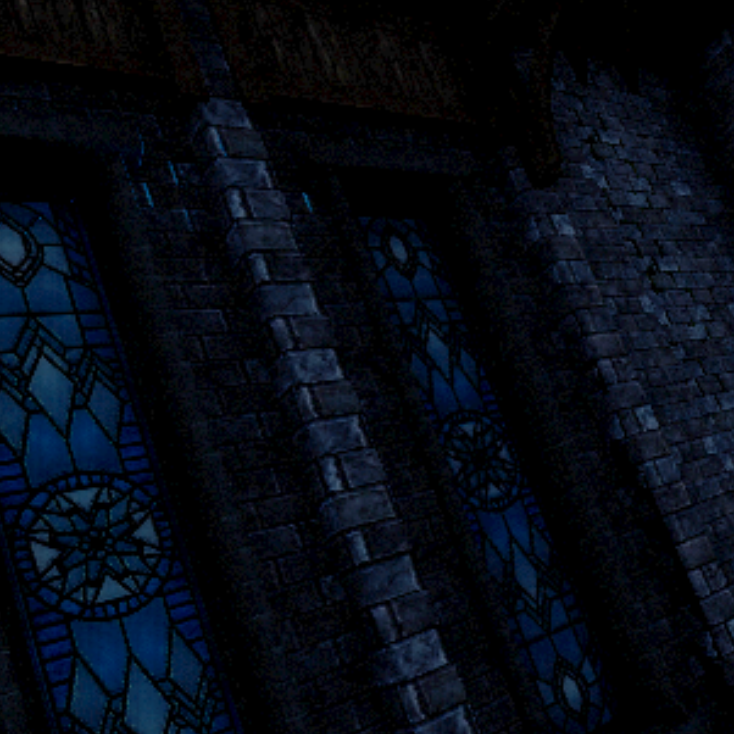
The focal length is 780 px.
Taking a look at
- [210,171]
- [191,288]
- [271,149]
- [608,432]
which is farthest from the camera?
[608,432]

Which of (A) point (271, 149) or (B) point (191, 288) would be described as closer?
(B) point (191, 288)

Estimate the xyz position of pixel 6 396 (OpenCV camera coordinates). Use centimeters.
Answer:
(-204, 20, 459)

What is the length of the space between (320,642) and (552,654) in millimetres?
2090

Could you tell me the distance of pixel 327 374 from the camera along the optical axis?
515cm

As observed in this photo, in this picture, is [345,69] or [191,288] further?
[345,69]

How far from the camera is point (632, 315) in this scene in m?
7.39

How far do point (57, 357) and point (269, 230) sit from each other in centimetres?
160

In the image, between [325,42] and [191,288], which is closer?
[191,288]

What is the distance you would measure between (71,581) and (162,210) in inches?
98.5

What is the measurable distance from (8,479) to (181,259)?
5.90ft

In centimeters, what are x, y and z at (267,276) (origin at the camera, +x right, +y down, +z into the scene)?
(-64, -54, 528)

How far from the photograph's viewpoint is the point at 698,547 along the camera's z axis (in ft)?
20.5

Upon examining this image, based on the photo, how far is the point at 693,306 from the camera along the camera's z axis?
804 cm

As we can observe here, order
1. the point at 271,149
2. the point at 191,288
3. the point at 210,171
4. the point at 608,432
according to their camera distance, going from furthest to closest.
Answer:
the point at 608,432, the point at 271,149, the point at 210,171, the point at 191,288

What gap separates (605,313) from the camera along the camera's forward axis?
706 centimetres

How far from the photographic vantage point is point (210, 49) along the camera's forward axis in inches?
236

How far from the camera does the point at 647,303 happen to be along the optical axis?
761 cm

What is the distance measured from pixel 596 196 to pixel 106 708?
253 inches

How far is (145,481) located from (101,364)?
791 millimetres

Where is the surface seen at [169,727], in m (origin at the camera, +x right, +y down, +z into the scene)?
(-1.08, 2.00, 4.11)

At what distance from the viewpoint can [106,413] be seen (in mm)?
4829

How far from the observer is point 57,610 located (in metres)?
4.14
